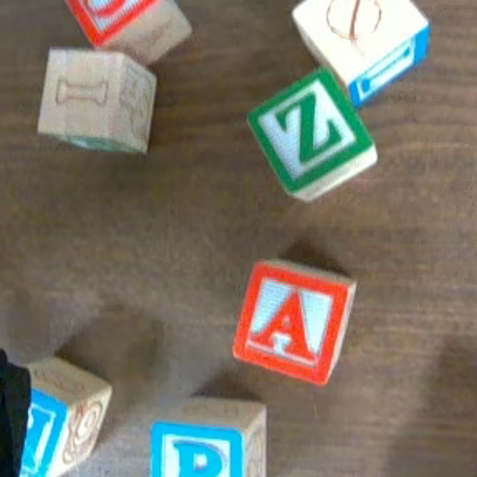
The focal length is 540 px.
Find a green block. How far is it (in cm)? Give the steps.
Location: (315, 141)
Edge pixels: (269, 162), (354, 111)
Span in the image = sqrt((354 - 269)^2 + (162 - 111)^2) = 99 px
Actual span ≈ 3.0 cm
Depth = focal length * actual span / span in the image = 540 * 3.0 / 99 = 16.4 cm
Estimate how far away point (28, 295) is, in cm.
22.1
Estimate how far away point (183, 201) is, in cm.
20.8
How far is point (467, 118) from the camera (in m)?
0.185
